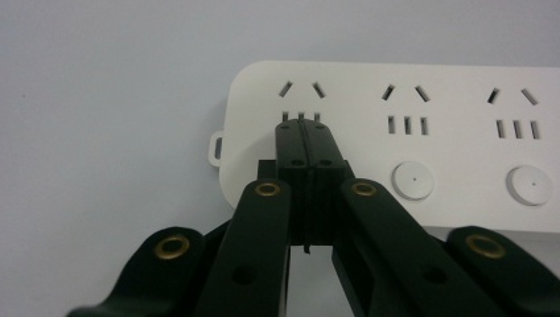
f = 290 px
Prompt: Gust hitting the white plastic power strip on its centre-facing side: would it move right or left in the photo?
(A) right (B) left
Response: A

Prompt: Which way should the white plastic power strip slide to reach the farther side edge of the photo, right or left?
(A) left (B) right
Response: A

